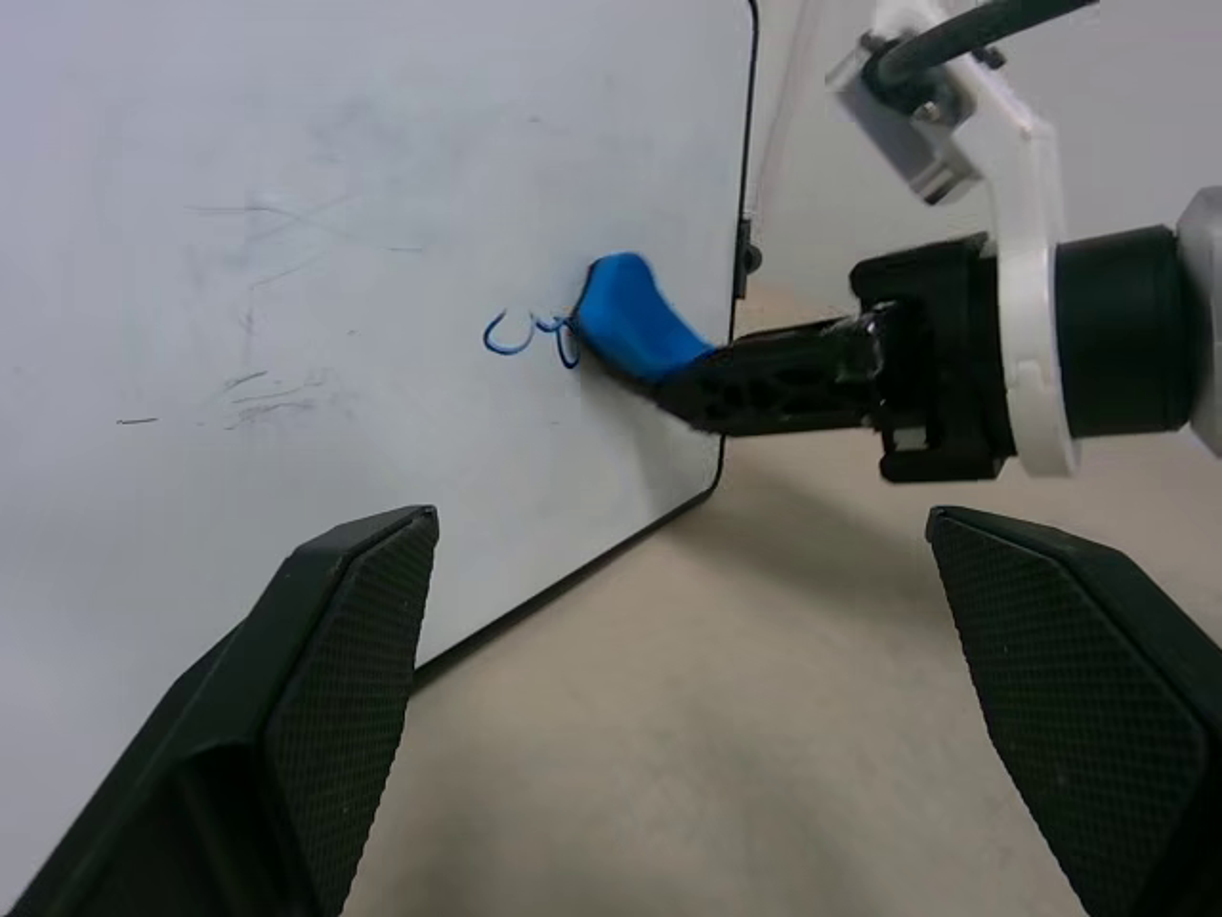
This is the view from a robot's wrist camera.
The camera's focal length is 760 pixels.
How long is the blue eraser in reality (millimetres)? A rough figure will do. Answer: 40
